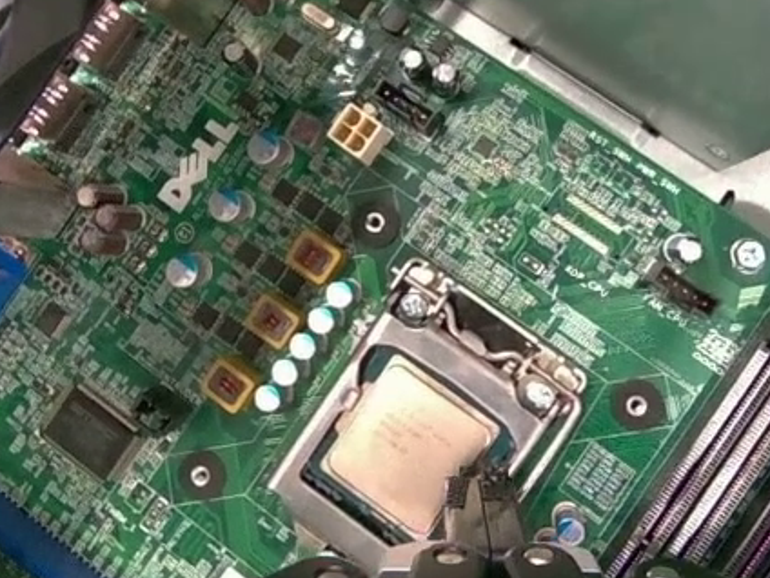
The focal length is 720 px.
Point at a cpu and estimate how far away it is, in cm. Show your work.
Pixel: (400, 448)
Edge pixels: (367, 500), (445, 390)
Apparent size = √((445 - 367)² + (500 - 390)²) = 135 px
Real size ≈ 3.2 cm
Distance from the camera = focal length · real size / apparent size = 720 · 3.2 / 135 = 17.1 cm
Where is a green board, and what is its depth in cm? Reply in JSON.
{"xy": [569, 211], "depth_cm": 17.4}
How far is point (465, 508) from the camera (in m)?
0.139
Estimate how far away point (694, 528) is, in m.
0.161
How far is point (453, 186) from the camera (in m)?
0.178
